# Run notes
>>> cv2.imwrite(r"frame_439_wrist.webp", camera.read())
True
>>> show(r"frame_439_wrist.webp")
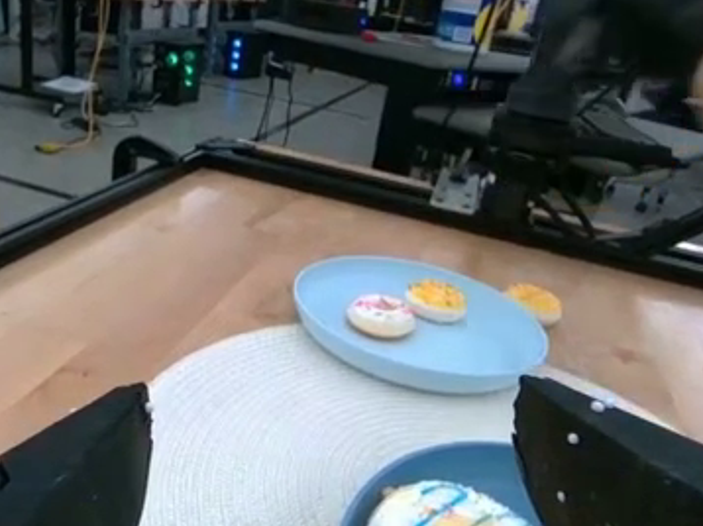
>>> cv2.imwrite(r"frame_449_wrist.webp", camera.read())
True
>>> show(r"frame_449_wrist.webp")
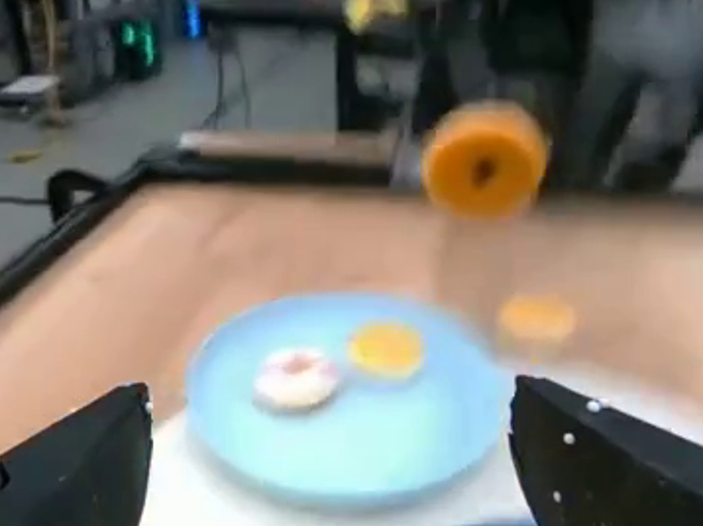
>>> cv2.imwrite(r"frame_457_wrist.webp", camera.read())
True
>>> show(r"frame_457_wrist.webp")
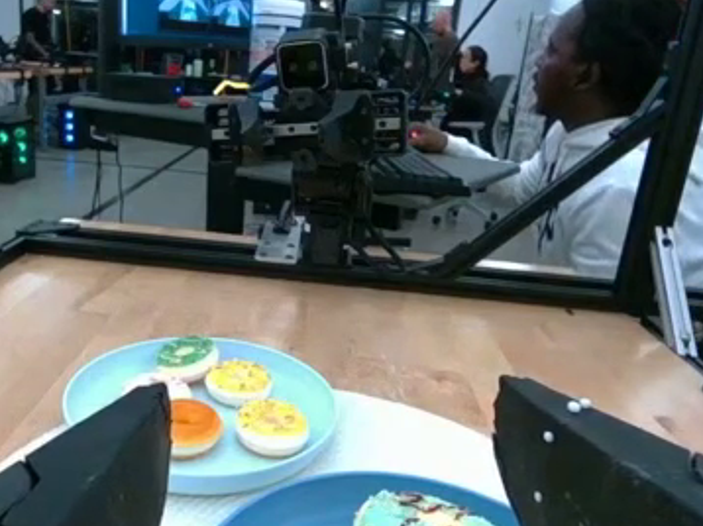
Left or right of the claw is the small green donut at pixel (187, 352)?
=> left
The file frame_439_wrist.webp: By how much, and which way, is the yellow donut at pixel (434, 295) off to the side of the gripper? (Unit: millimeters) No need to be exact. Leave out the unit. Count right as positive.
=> 118
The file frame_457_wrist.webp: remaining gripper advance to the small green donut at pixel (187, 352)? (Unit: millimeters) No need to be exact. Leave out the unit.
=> 353
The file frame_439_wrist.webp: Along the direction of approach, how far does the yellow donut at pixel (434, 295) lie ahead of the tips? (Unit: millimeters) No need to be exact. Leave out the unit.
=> 367
